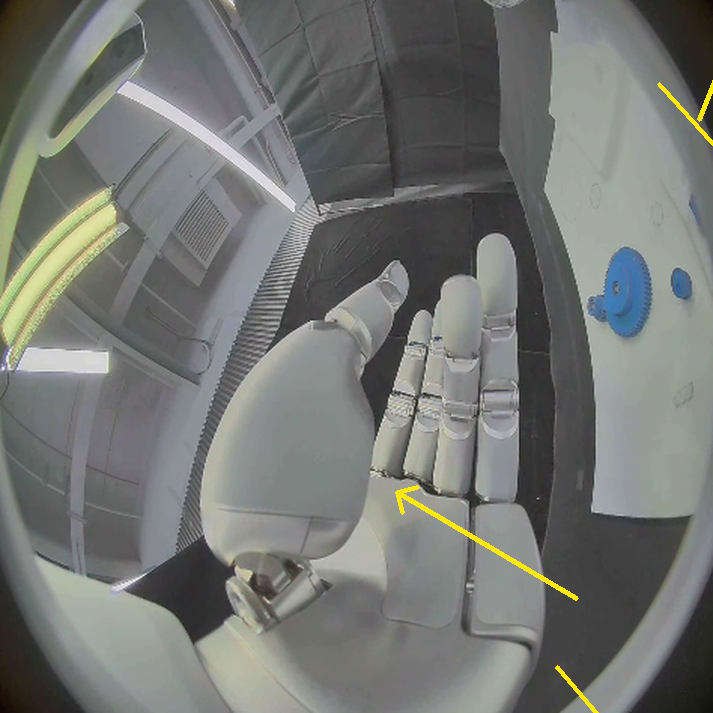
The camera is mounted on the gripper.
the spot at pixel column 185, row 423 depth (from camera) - 1.2 metres
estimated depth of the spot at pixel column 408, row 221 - 1.1 metres
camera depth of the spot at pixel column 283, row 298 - 1.3 metres
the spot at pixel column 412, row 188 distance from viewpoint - 1.2 metres
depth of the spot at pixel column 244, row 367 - 1.2 metres
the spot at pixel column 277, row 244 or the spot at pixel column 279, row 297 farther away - the spot at pixel column 277, row 244
